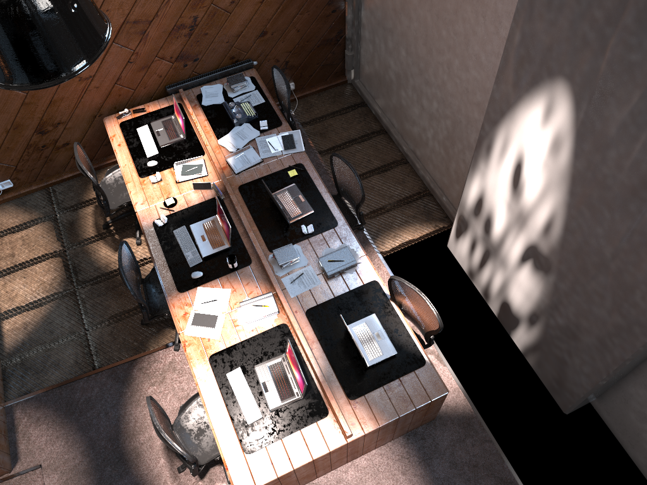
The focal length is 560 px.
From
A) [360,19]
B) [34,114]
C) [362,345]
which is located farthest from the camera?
[360,19]

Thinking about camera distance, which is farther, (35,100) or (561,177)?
(35,100)

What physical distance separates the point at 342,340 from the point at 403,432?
998 mm

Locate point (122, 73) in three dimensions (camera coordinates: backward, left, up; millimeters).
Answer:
(-5783, 2077, 1744)

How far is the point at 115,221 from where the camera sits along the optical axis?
6.06 m

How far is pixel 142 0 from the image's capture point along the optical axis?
528 centimetres

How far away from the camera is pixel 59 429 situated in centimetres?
494

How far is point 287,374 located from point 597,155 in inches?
105

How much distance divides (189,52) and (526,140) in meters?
3.76

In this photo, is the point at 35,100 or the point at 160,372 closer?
the point at 160,372

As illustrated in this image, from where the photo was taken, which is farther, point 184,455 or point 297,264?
point 297,264

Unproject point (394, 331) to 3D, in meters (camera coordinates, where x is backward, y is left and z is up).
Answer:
(-4.55, -0.58, -0.72)

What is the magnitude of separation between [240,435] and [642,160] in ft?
10.4

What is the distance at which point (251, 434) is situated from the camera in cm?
412

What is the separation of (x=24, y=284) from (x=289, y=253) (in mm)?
2932

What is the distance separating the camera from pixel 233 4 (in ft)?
18.7

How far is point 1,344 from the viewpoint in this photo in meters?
5.40

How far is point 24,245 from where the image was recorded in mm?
6015

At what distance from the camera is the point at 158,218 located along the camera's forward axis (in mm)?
5235

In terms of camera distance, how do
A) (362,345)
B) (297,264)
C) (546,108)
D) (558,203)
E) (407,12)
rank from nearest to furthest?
1. (546,108)
2. (558,203)
3. (362,345)
4. (297,264)
5. (407,12)

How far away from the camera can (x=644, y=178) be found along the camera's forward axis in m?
2.98

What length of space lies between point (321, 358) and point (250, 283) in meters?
0.92

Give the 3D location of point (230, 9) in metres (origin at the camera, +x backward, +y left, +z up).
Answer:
(-5.75, 0.96, 2.39)
